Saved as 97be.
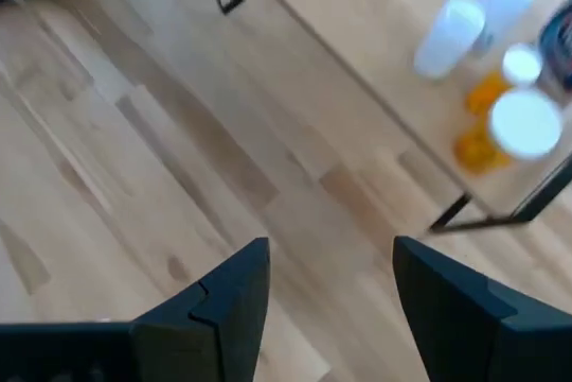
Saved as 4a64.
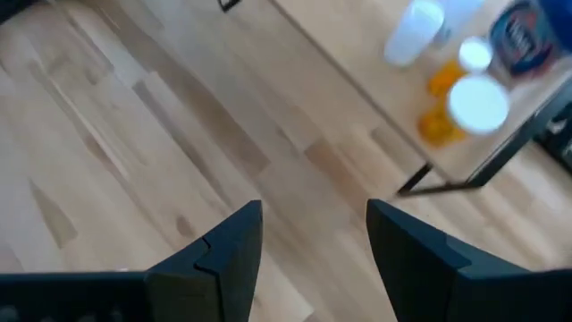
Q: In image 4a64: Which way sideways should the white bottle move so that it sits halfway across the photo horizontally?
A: left
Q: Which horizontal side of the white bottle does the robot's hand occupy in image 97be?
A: left
